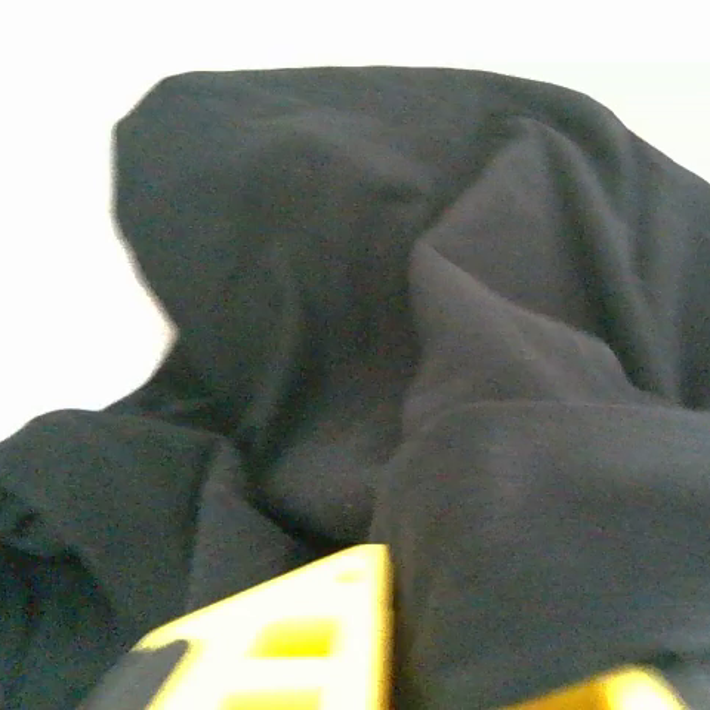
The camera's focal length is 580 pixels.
**Question:** The distance from the gripper fingertips to the black cloth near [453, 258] is what? Reply in plain English.
**Answer:** I estimate 0.166 m.

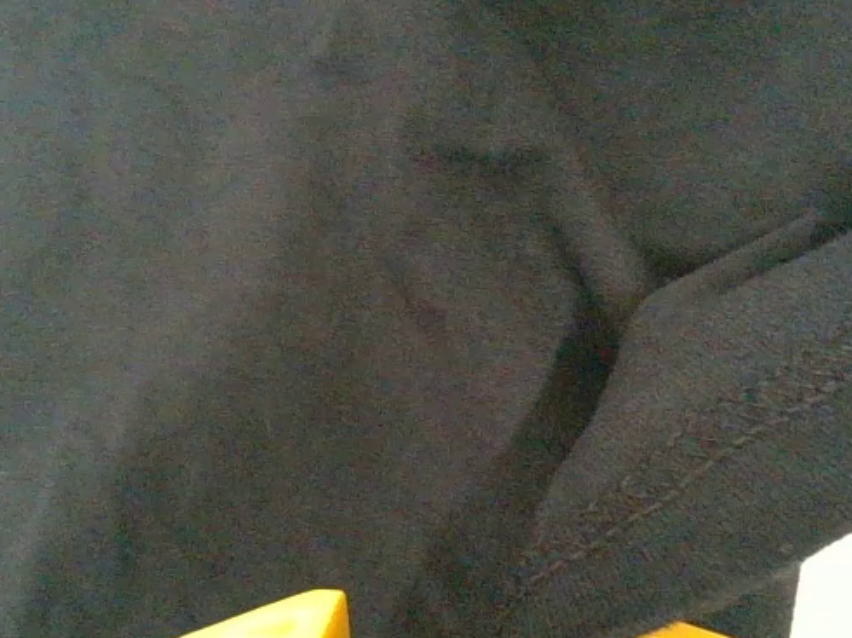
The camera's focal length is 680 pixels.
**Question:** The distance from the gripper fingertips to the black cloth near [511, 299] is what? Reply in plain English.
**Answer:** I estimate 0.067 m.

